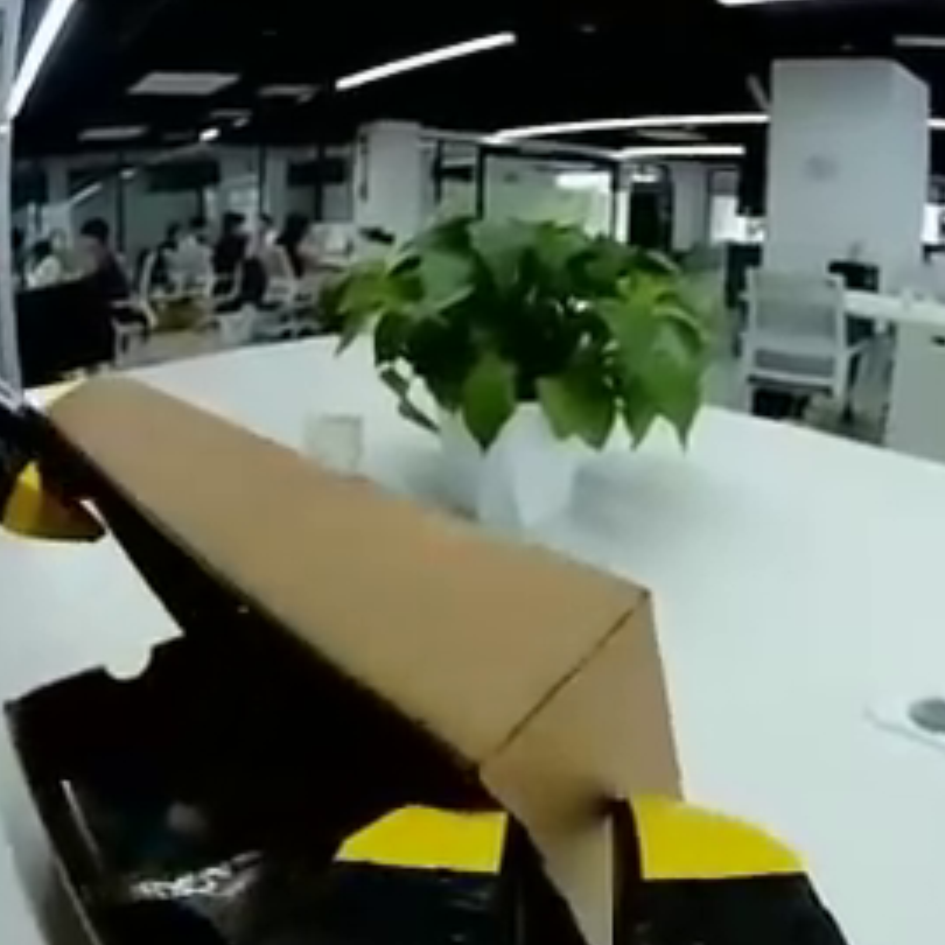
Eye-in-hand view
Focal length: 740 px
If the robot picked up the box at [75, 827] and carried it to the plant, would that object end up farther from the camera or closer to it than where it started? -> Farther.
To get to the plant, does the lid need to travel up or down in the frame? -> Up.
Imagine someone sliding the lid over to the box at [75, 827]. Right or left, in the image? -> Left.
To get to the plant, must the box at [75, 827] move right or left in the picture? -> Right.
